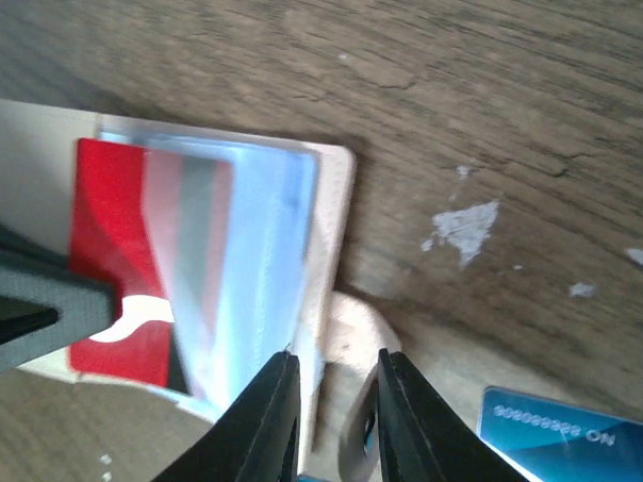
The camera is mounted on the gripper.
In the photo, the card at (557, 442) is found to the right of the gripper.
